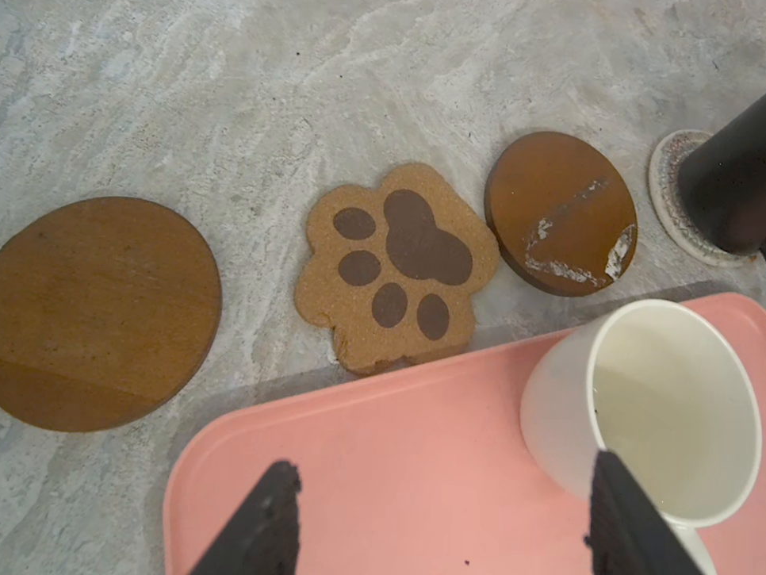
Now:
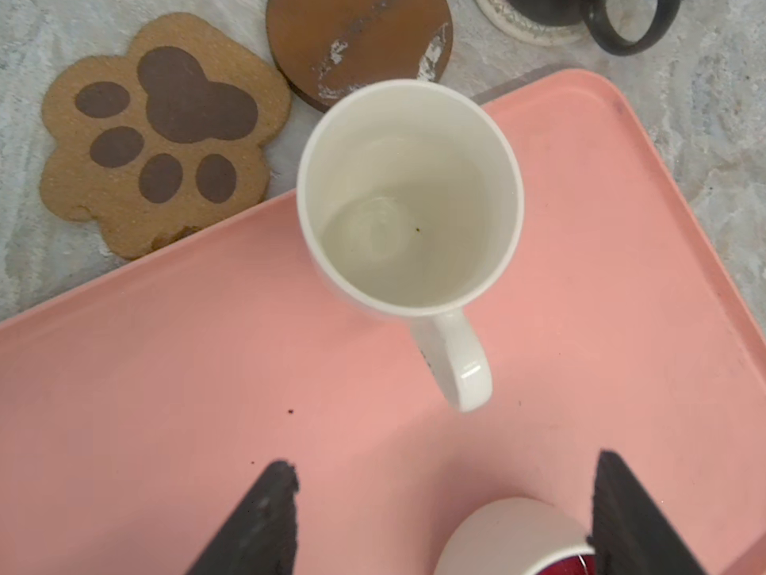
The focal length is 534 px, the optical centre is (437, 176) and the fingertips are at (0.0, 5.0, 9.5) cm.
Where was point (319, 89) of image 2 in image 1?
[526, 258]
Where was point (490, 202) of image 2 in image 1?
[710, 426]
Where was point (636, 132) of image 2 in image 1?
out of view
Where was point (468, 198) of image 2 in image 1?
[678, 409]
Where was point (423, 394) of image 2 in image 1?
out of view
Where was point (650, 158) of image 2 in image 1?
out of view
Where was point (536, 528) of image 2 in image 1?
out of view
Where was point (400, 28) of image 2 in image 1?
[595, 219]
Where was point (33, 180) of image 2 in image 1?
[286, 279]
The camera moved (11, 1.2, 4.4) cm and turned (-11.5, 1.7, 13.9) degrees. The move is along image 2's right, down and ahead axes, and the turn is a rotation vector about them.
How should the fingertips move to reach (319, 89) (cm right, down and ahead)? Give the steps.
Same point in image 1: (526, 258)
Lens distortion: small
Without the rotation = (526, 258) rotated by (11.5, -1.7, -13.9) degrees = (513, 130)
Shift in x = 513 − 319 = 194 px
Pixels from centre = 513 − 437 = 76 px
Depth = (focal length × move right − pixels from centre × move ahead) ÷ shift = (534 × 11 − 76 × 4.4) ÷ 194 = (5874 − 334.4) ÷ 194 = 5539.6 ÷ 194 = 28.6 cm
Right of the camera ≈ -6.4 cm
Down from the camera ≈ -4.4 cm
From the fingertips = (right, down, depth) − fingertips = (-6.4, -4.4, 28.6) − (0.0, 5.0, 9.5) = (-6.4, -9.4, 19.1) cm
Between the fingers? no
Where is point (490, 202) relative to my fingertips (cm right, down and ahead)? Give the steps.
Same point in image 1: (710, 426)
Lens distortion: small
Without the rotation = (710, 426) rotated by (11.5, -1.7, -13.9) degrees = (711, 239)
Shift in x = 711 − 490 = 221 px
Pixels from centre = 711 − 437 = 274 px
Depth = (focal length × move right − pixels from centre × move ahead) ÷ shift = (534 × 11 − 274 × 4.4) ÷ 221 = (5874 − 1205.6) ÷ 221 = 4668.4 ÷ 221 = 21.1 cm
Right of the camera = (x − centre x) × depth ÷ focal length = (490 − 437) × 21.1 ÷ 534 = 2.1 cm
Down from the camera = (y − centre y) × depth ÷ focal length = (202 − 176) × 21.1 ÷ 534 = 1.0 cm
From the fingertips = (right, down, depth) − fingertips = (2.1, 1.0, 21.1) − (0.0, 5.0, 9.5) = (2.1, -4.0, 11.6) cm
Between the fingers? no
